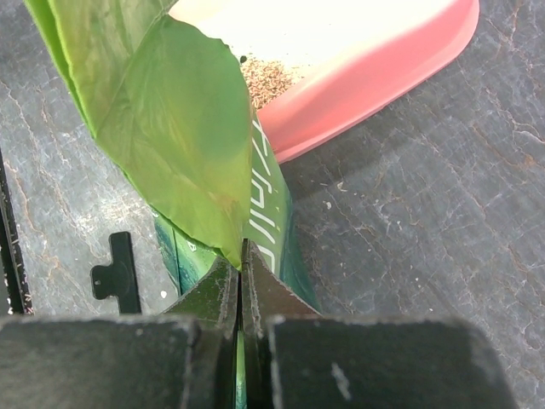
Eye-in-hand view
So how much further back is pixel <507, 225> than pixel <312, 144>, then in cm? Roughly is fine.
7 centimetres.
How far back from the lens is pixel <175, 144> in cm? Roughly is fine.
12 centimetres.
Can you tell how far pixel <264, 83> is from the camera in cm? Roughly is fine.
42 centimetres.
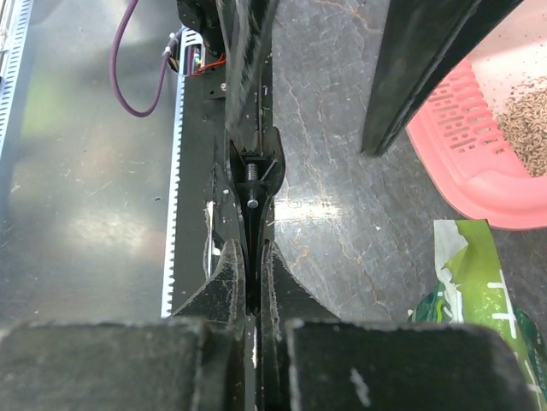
So how much further back is pixel <169, 267> than pixel <188, 307>, then in cm? Roughly is fine.
40 centimetres.
How far back from the lens is pixel <133, 271> in cm? Roughly is fine.
50 centimetres.
Can you tell how far pixel <380, 163> is from the camera in cm? Roughly is fine.
45 centimetres.
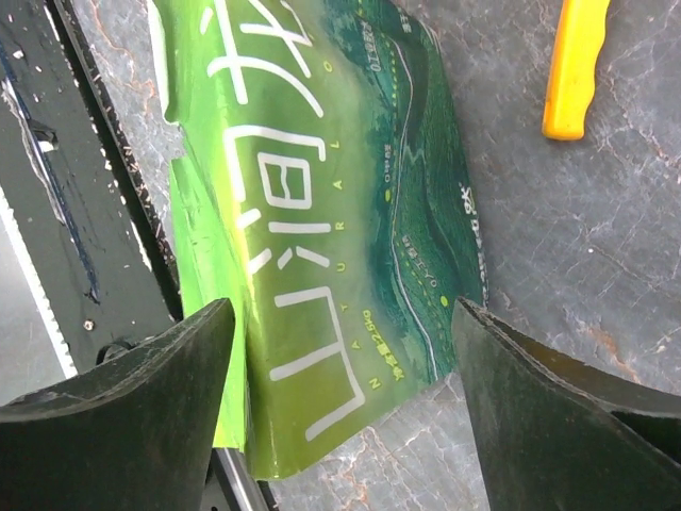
So how much further back is pixel <284, 491> than pixel <250, 402>, then in cm? Roughly is fine.
24 centimetres.
How far back from the lens is pixel <535, 483> in cm? Roughly is fine.
9 centimetres.
Can you tell how far pixel <266, 302> is from the camera in cm? Roughly is fine.
13 centimetres.
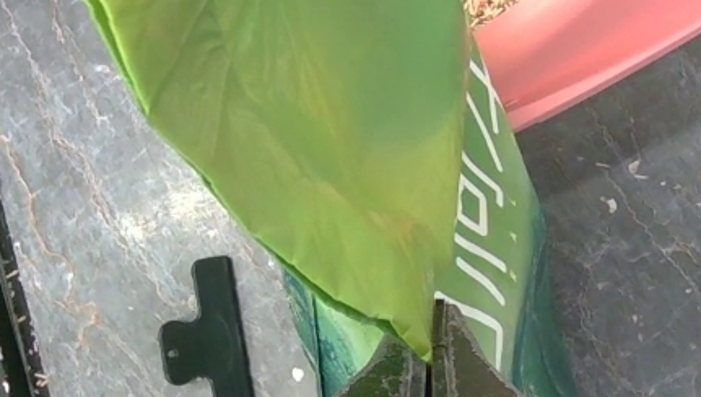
So how much further back is pixel <685, 54> than pixel <426, 296>, then in cm? Roughly is fine.
26 centimetres.
How far back from the lens is pixel <13, 7> in cm? Roughly is fine.
48 centimetres.
Can you tell how far pixel <643, 349> is from the camera in cm? Roughly is fine.
37 centimetres.
